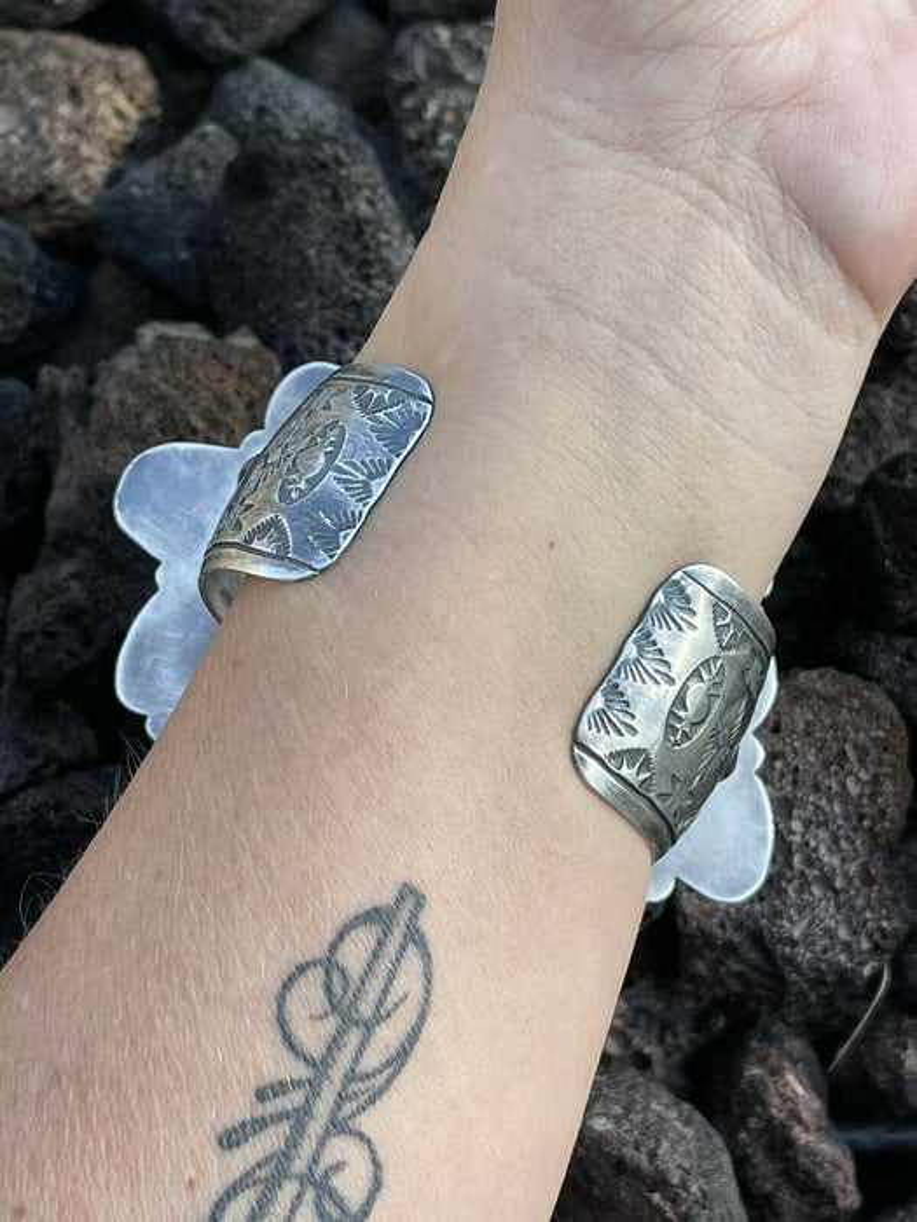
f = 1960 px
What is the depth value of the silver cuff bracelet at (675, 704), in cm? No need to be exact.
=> 23 cm.
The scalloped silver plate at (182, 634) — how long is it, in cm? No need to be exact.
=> 10 cm.
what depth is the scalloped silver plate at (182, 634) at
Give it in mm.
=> 274 mm.
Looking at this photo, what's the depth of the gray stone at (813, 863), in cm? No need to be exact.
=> 27 cm.
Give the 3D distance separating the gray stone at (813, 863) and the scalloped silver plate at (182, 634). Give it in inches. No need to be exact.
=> 4 in.
